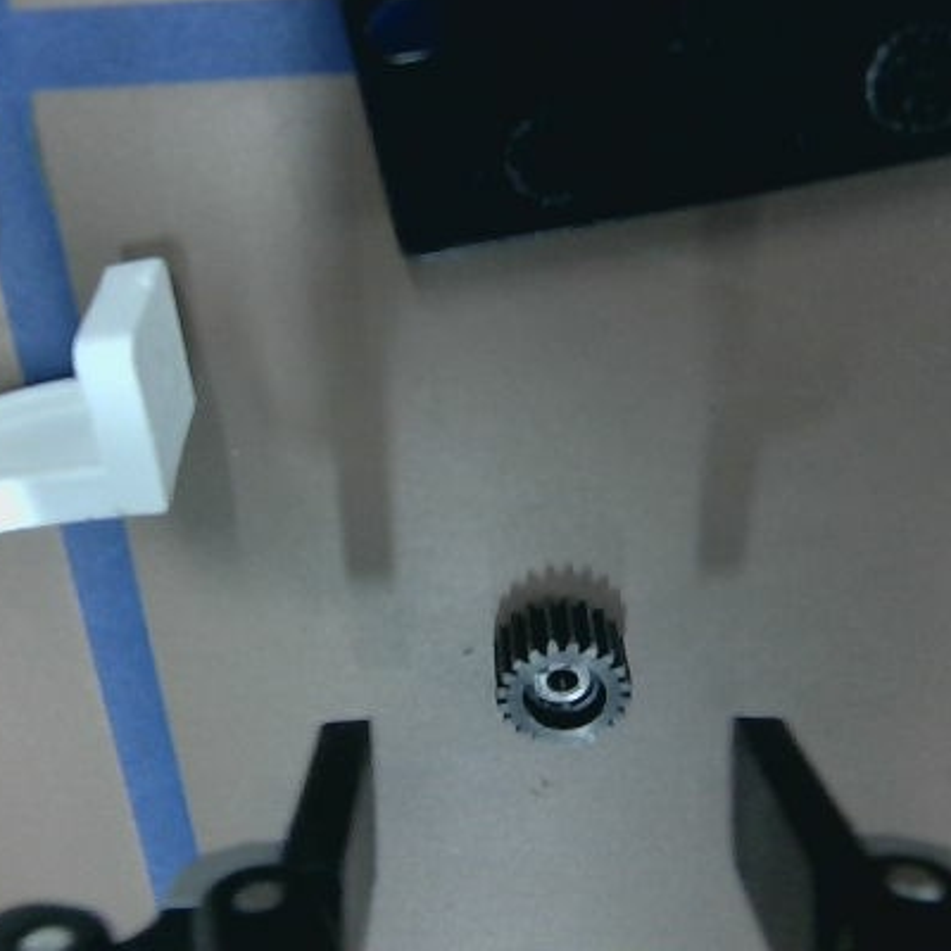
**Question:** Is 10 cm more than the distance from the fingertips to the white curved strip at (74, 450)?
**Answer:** Yes.

